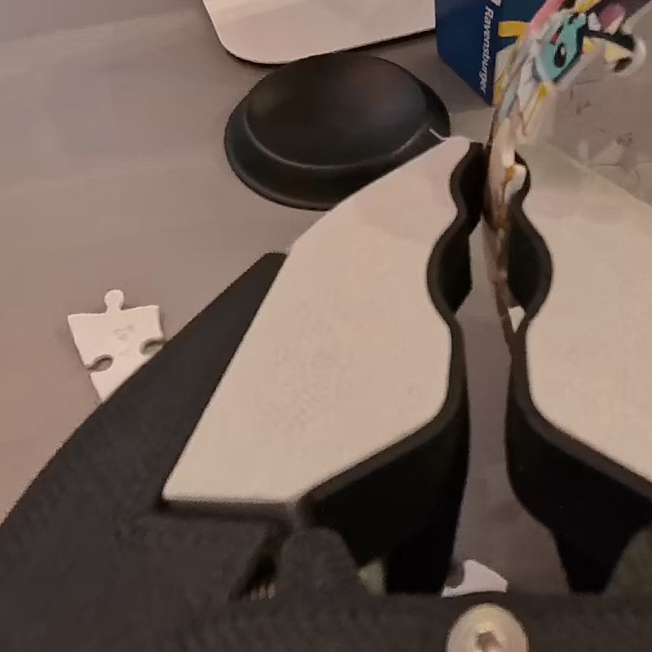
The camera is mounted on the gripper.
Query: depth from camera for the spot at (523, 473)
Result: approximately 0.075 m
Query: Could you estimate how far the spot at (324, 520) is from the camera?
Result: approximately 0.070 m
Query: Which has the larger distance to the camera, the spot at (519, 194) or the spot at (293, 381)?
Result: the spot at (519, 194)
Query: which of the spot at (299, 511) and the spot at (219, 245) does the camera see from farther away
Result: the spot at (219, 245)
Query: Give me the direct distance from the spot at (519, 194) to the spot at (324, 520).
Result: approximately 0.059 m
